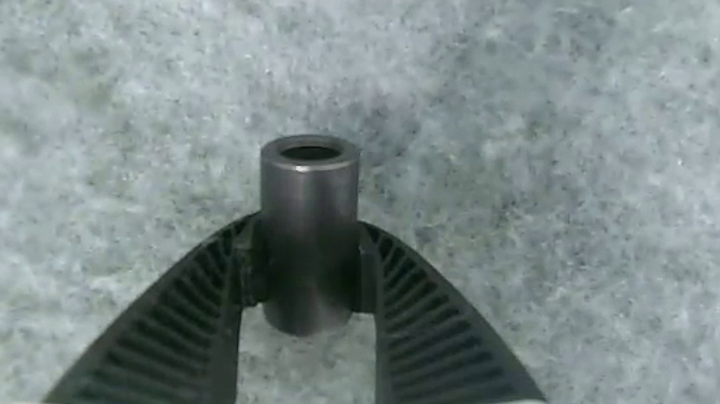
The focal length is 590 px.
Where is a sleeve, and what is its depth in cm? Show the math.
Position in the image: (308, 212)
Edge pixels: (309, 135), (309, 335)
Apparent span = 335 - 135 = 200 px
Real span ≈ 4.0 cm
Distance = focal length · real span / apparent span = 590 · 4.0 / 200 = 11.8 cm
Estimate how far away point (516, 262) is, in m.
0.144
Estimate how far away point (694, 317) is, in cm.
15.1
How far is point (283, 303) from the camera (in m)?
0.116
